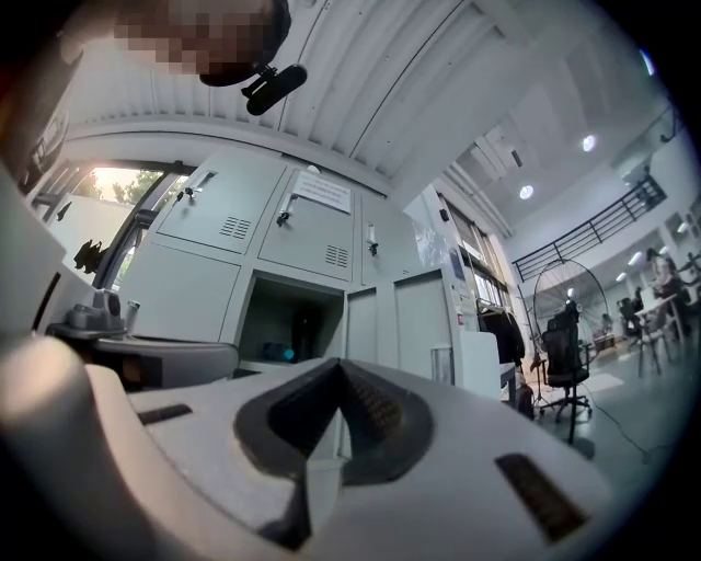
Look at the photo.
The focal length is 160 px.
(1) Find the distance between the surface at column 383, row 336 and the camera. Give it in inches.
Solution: 12.8 in.
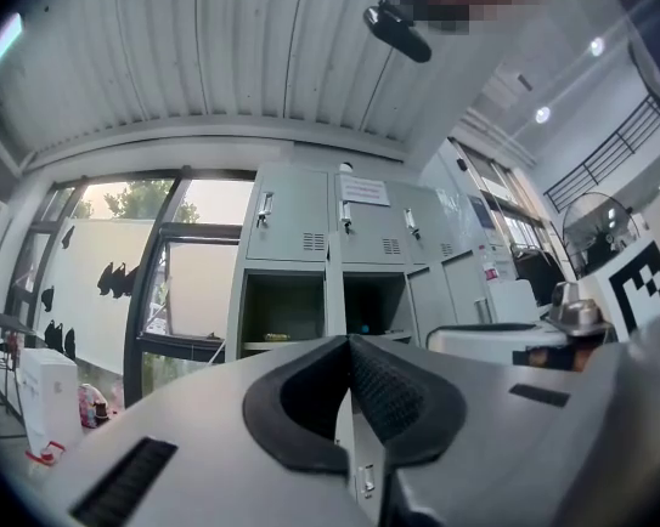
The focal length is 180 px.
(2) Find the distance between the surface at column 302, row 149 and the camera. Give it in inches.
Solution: 55.9 in.
